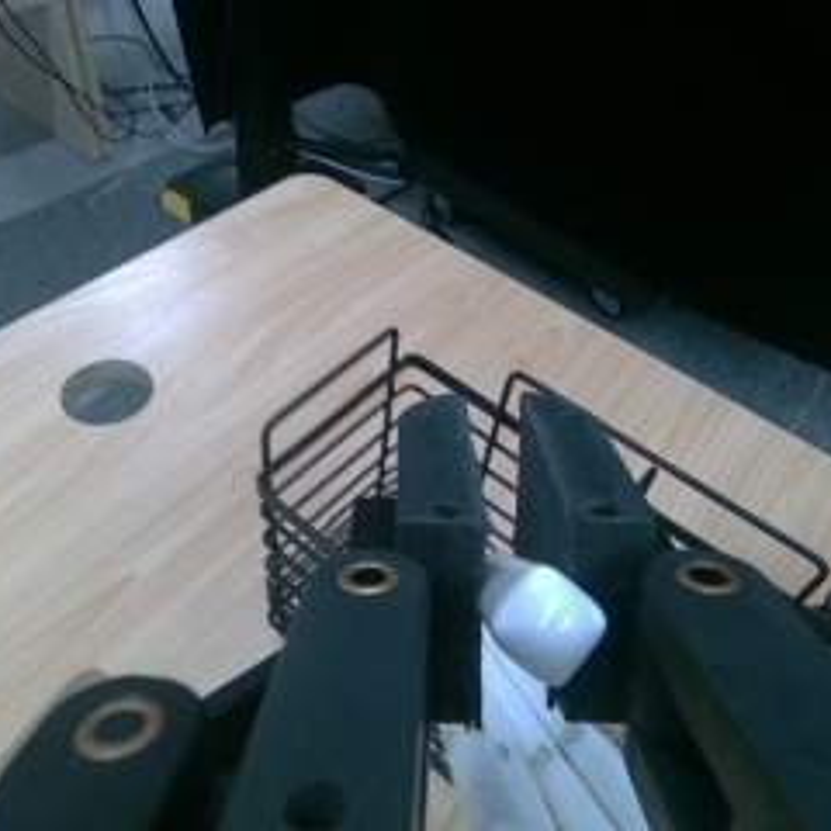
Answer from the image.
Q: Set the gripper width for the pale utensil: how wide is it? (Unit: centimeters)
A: 1.3 cm wide.
